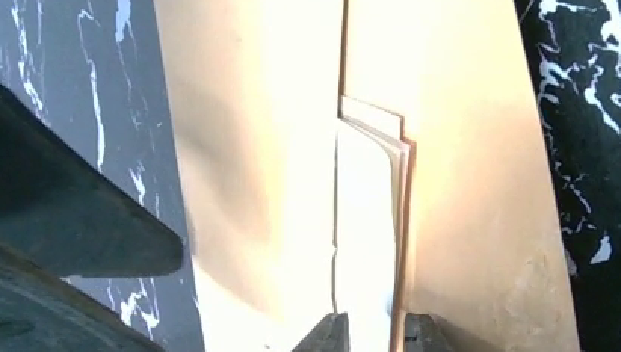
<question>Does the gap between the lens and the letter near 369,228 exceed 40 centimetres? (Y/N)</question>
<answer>N.</answer>
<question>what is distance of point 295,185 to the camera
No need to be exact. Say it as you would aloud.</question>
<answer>Eighteen centimetres.</answer>
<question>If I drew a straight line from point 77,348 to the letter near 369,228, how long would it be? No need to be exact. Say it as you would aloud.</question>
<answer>Seven centimetres.</answer>
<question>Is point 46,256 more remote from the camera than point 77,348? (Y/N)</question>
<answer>Y.</answer>
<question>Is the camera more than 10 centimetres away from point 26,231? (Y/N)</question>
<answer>Y.</answer>
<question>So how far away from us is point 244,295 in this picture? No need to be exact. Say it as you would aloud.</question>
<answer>Twenty-two centimetres.</answer>
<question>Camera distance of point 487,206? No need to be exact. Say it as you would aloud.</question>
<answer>Thirteen centimetres.</answer>
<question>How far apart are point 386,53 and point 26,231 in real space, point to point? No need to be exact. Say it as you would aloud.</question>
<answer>Fourteen centimetres.</answer>
